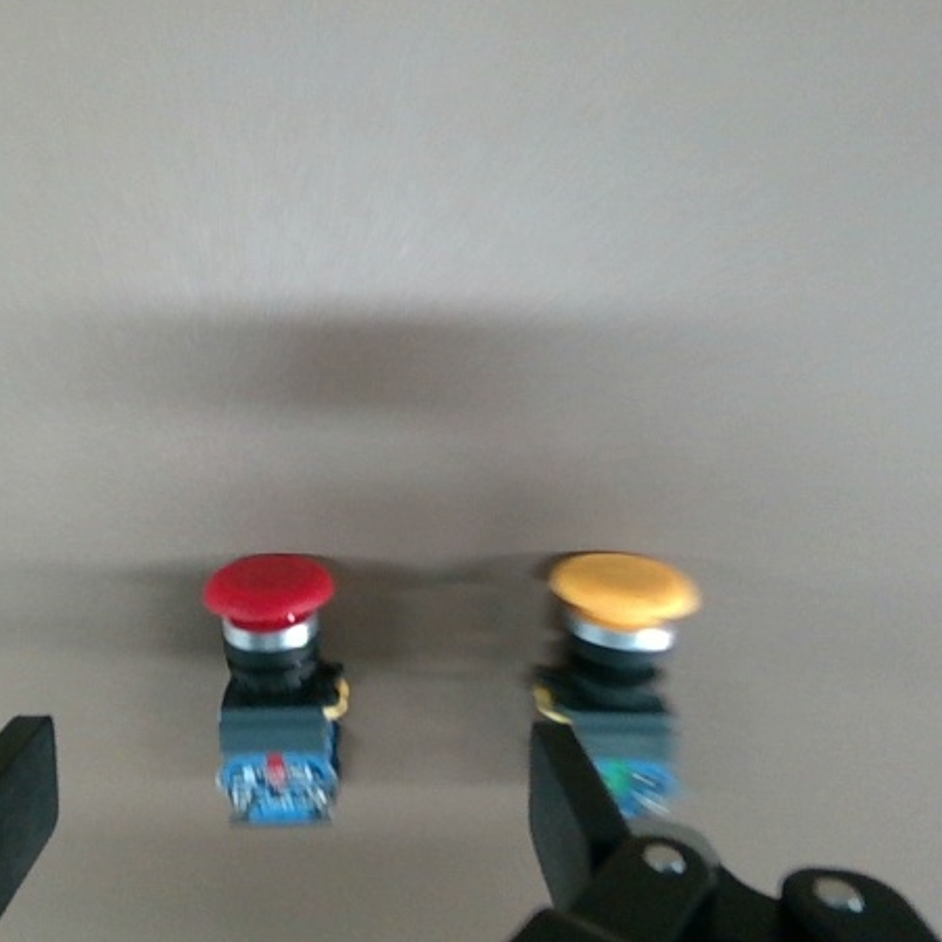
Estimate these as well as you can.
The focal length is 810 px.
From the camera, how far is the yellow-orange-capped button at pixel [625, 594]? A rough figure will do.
By my estimate, the yellow-orange-capped button at pixel [625, 594] is 238 millimetres from the camera.
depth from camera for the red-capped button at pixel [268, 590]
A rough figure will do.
Looking through the camera, the red-capped button at pixel [268, 590] is about 244 millimetres away.
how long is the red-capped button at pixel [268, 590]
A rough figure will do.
At full length, the red-capped button at pixel [268, 590] measures close to 40 millimetres.
